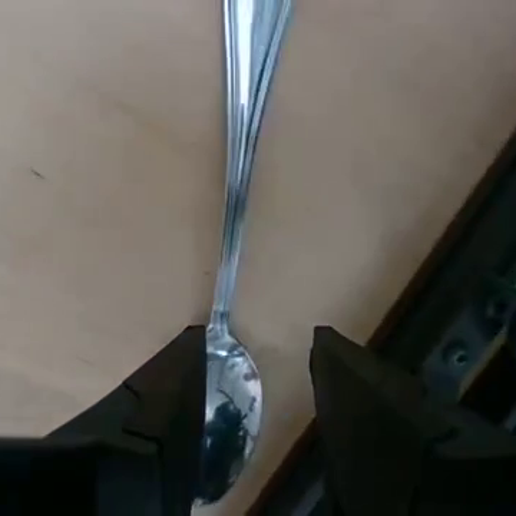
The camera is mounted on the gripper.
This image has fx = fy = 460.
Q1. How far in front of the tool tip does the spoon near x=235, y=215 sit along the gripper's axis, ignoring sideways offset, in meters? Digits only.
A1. 0.041

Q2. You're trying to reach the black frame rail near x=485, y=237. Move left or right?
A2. right

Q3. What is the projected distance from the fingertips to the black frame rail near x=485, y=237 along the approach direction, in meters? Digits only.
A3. 0.038

